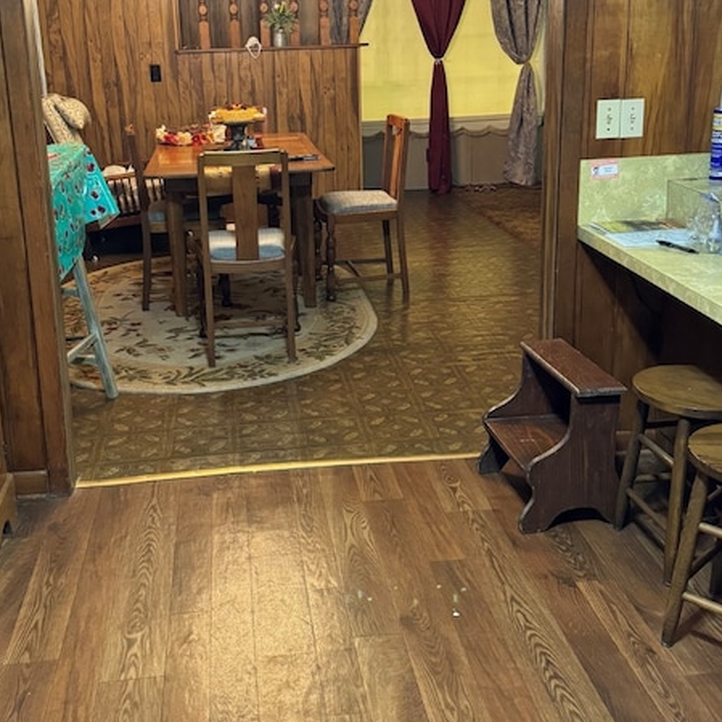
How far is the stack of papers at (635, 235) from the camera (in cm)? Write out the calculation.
Edge pixels: (593, 229), (690, 229)
True size ~ 29.2 cm
Size in pixels = 690 - 593 = 97 px
Focal length ~ 890 px
Depth = focal length * true size / size in pixels = 890 * 29.2 / 97 = 267.9 cm
